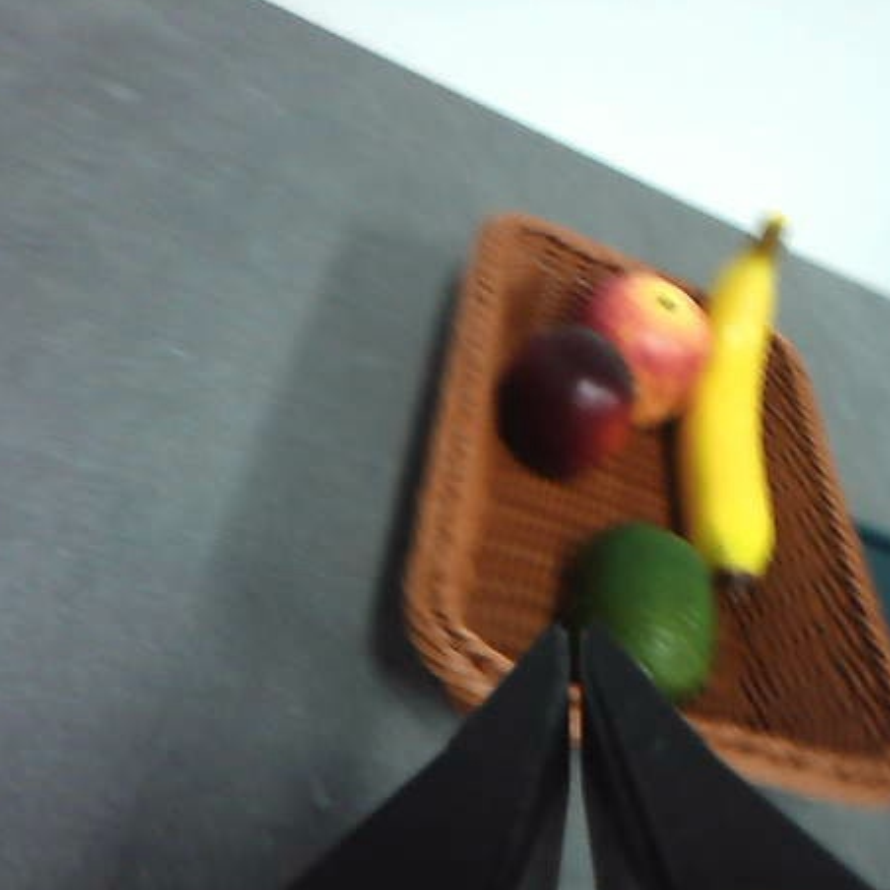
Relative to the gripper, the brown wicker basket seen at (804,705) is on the right.
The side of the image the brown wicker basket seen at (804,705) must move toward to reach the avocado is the left.
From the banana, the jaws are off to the left as seen in the photo.
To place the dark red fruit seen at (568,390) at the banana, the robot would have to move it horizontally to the right in the image.
